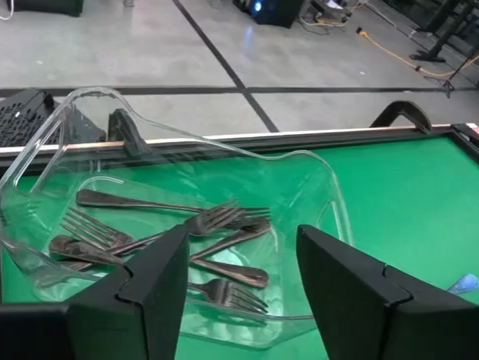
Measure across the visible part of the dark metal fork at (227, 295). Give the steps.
Real span ~ 2.3 cm
Edges: (225, 306), (231, 282)
Span in pixels = sqrt((231 - 225)**2 + (306 - 282)**2) = 25 px
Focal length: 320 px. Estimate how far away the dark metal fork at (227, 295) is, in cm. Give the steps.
Distance = focal length * real span / span in pixels = 320 * 2.3 / 25 = 29.4 cm
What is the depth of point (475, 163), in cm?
66.0
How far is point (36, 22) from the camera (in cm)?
204.6
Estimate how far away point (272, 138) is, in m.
0.477
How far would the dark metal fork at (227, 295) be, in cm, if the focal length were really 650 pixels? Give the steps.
Distance = focal length * real span / span in pixels = 650 * 2.3 / 25 = 59.8 cm
